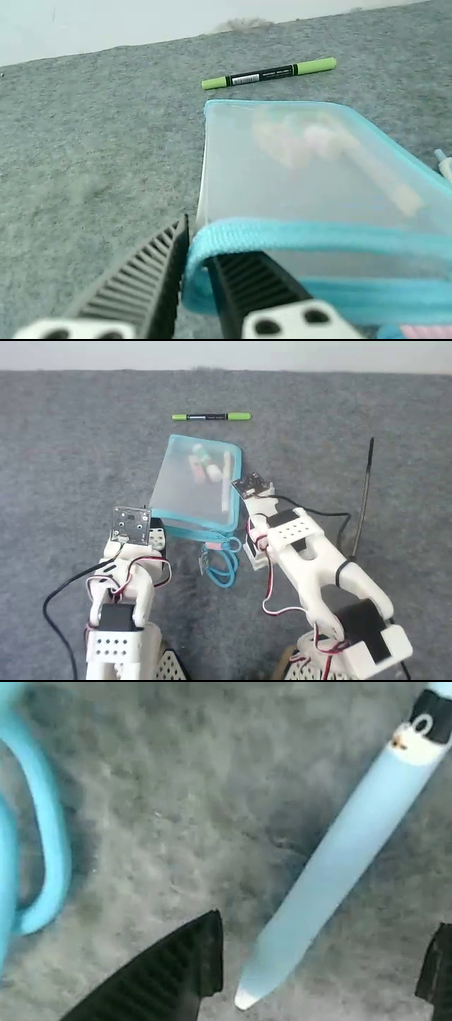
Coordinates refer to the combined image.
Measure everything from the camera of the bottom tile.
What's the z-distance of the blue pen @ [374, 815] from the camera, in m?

I'd estimate 0.106 m.

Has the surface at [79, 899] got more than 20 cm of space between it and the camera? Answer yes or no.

no

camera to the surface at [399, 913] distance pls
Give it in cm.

The surface at [399, 913] sits about 12.0 cm away.

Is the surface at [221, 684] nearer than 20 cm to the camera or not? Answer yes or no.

yes

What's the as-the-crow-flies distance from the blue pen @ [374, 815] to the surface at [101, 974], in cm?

They're about 7.7 cm apart.

